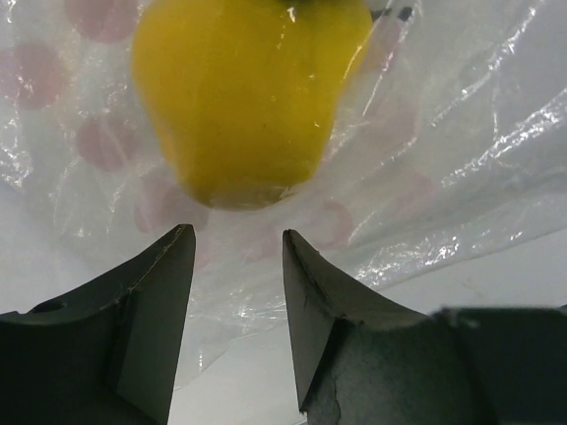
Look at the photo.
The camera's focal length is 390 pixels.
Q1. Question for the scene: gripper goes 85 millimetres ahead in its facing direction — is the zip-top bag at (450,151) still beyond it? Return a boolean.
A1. False

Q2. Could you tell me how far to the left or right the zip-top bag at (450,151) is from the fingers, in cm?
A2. Roughly 10.5 centimetres to the right.

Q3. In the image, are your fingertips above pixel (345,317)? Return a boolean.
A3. True.

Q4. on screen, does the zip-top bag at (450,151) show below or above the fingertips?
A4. In the frame, the zip-top bag at (450,151) is above the fingertips.

